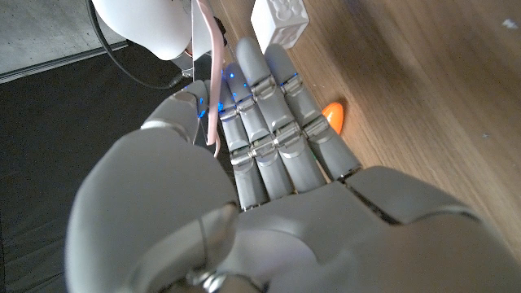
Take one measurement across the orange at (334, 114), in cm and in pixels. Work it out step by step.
Real size: about 3.1 cm
Edge pixels: (328, 104), (342, 125)
Size in pixels = sqrt((342 - 328)^2 + (125 - 104)^2) = 25 px
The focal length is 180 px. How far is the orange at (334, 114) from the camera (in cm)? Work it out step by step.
Distance = focal length * real size / size in pixels = 180 * 3.1 / 25 = 22.3 cm
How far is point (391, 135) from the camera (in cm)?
19.1
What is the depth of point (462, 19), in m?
0.122
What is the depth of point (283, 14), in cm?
23.1
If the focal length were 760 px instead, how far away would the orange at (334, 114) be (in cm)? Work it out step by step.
Distance = focal length * real size / size in pixels = 760 * 3.1 / 25 = 94.2 cm
